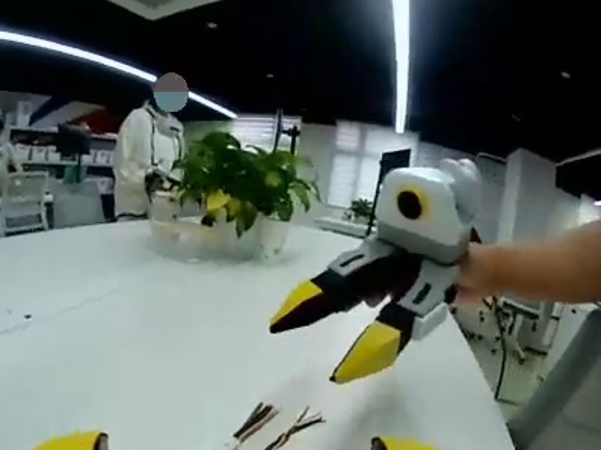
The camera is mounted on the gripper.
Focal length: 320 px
Which of these two is further from the camera: the potted plant at (234, 194), the surface at (46, 151)?
The surface at (46, 151) is the farther one.
The surface at (397, 52) closer than 1 meter to the lens?
No
Would you say the surface at (59, 147) sits under 7.1 meters away from the camera?
Yes
Which is nearer in depth, the surface at (83, 114) or the surface at (225, 138)?
The surface at (225, 138) sits closer.
